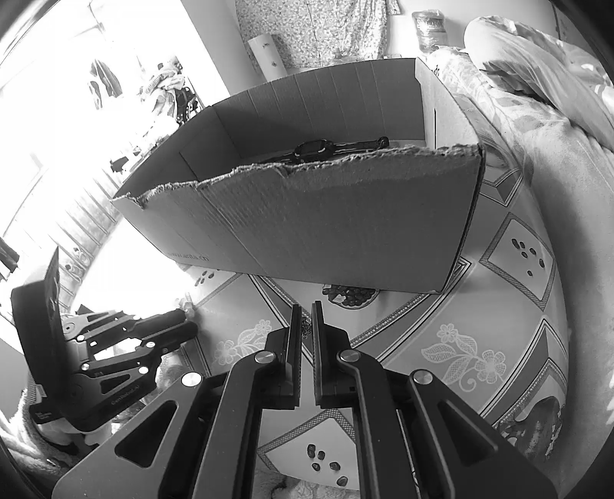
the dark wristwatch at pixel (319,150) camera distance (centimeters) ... 27
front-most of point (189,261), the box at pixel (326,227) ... box at pixel (326,227)
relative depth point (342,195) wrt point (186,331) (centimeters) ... -8
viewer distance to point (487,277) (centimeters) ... 13
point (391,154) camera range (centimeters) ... 7
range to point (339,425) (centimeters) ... 12
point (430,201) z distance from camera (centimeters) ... 9
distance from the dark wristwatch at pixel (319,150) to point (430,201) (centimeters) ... 22
